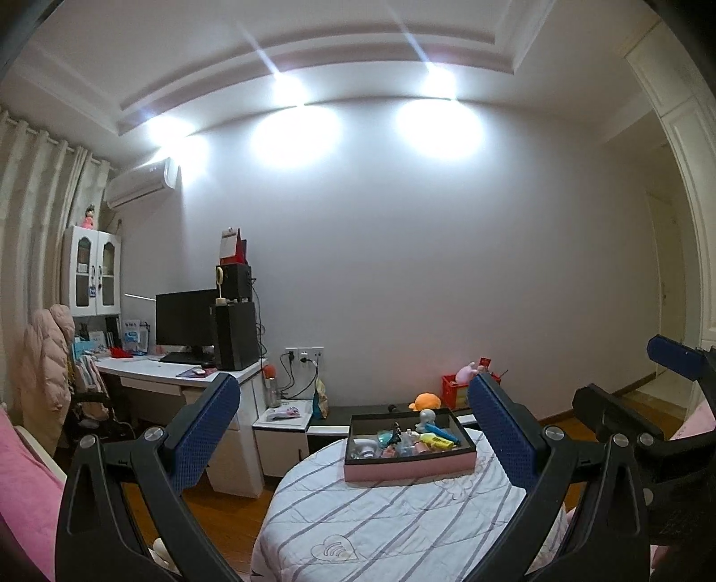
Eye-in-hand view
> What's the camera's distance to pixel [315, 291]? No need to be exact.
1.7m
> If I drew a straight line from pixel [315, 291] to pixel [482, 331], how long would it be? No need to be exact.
1.1m
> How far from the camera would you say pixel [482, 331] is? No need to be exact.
1.6m
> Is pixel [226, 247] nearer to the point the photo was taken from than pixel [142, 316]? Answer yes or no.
Yes
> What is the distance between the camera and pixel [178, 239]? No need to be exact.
1.7m
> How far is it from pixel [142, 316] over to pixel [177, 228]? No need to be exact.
0.8m
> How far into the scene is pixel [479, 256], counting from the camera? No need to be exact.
1.6m
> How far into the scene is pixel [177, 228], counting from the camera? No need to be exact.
1.7m
